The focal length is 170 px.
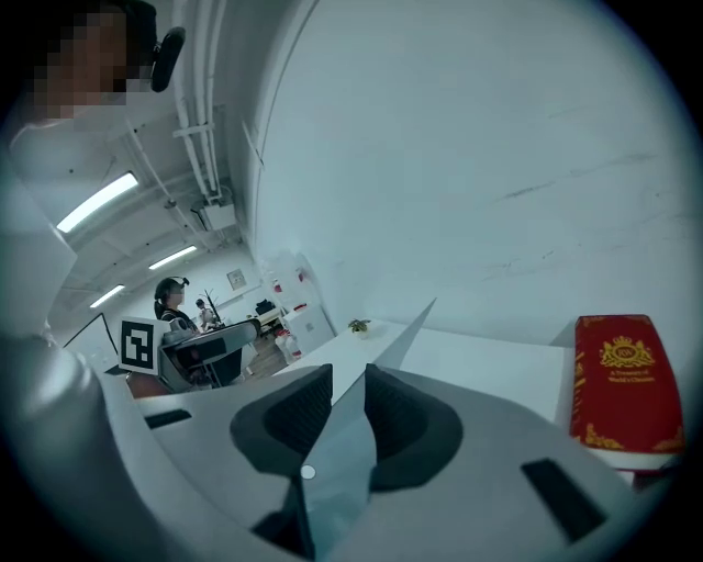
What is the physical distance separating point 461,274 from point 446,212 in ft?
0.531

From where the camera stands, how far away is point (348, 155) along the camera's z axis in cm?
48.3

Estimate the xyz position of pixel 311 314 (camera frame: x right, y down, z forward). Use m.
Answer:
(-0.296, 0.239, 1.234)

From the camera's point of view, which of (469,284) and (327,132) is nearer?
(469,284)

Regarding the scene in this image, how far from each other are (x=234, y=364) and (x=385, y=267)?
519 millimetres

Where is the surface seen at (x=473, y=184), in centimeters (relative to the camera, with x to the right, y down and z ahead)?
(26.2, -20.9, 27.1)

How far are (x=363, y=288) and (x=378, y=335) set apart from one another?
22.8 centimetres

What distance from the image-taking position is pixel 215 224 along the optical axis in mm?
2555

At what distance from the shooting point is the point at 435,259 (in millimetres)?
422

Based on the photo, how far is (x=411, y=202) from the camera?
0.407 meters

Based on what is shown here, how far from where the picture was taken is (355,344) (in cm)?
62.2

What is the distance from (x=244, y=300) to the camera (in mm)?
4277

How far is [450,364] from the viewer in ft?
1.082

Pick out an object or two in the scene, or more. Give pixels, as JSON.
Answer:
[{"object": "lid", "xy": [379, 362]}]

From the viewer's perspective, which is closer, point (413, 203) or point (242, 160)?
point (413, 203)

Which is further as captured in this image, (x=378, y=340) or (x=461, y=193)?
(x=378, y=340)

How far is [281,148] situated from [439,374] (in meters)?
1.278

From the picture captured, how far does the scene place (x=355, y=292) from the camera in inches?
32.02
